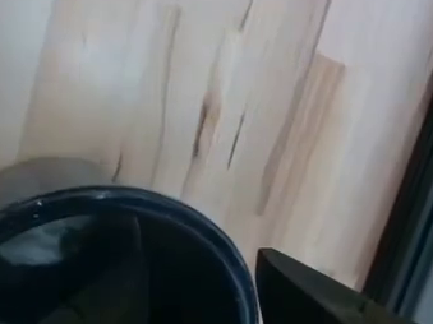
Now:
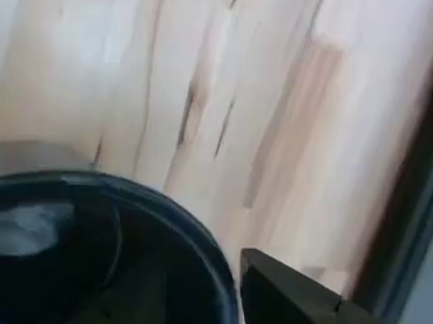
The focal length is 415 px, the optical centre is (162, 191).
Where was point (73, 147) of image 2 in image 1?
[96, 162]
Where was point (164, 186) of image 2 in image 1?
[181, 194]
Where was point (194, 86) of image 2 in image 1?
[207, 102]
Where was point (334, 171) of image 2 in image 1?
[340, 179]
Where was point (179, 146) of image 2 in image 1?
[194, 157]
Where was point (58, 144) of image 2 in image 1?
[82, 160]
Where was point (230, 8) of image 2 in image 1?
[239, 30]
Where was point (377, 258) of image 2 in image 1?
[385, 261]
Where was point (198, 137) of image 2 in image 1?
[211, 150]
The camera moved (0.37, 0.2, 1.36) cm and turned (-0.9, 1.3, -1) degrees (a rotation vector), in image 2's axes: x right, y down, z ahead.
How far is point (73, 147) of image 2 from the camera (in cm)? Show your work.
In image 1: (96, 162)
Lens distortion: small
Corrected for the turn = (96, 162) rotated by (0.9, -1.3, 1) degrees = (87, 154)
Parallax in x = 87 - 73 = 14 px
Pixels from centre = 87 - 162 = -75 px
Depth = (focal length * move right - pixels from centre * move ahead) / parallax = (415 * 0.37 - (-75) * 1.36) / 14 = (153.55 - (-102)) / 14 = 255.55 / 14 = 18.3 cm
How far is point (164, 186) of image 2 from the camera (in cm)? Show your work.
In image 1: (181, 194)
Lens distortion: small
Corrected for the turn = (181, 194) rotated by (0.9, -1.3, 1) degrees = (172, 188)
Parallax in x = 172 - 164 = 8 px, too small to triangulate
Estimated depth ≈ 19.5 cm
